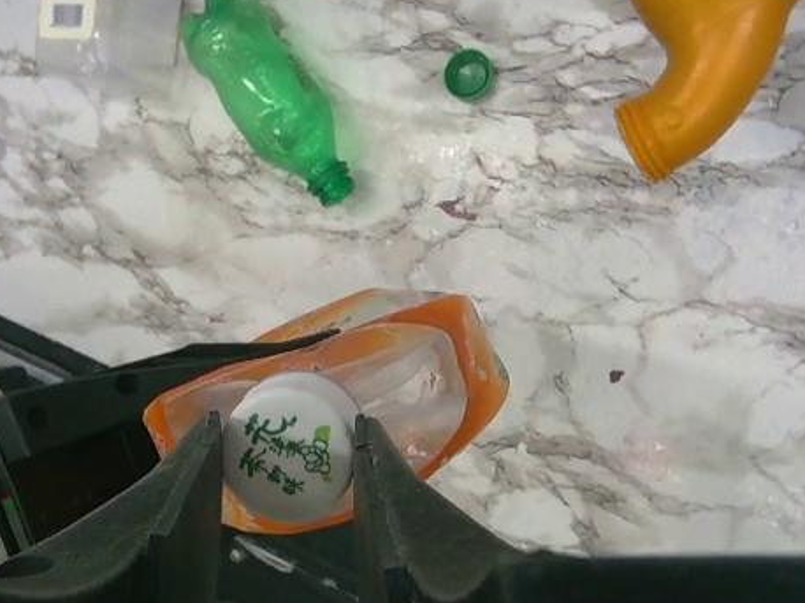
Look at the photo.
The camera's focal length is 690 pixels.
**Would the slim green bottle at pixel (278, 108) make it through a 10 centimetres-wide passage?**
yep

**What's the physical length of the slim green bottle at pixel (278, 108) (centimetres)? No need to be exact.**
Roughly 16 centimetres at its longest.

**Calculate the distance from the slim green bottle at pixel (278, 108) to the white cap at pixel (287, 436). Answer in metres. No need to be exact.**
Somewhere around 0.35 metres.

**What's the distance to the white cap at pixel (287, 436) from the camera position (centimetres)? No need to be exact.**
14 centimetres from the camera.

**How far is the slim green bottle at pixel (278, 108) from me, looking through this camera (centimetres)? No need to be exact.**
It's about 45 centimetres away.

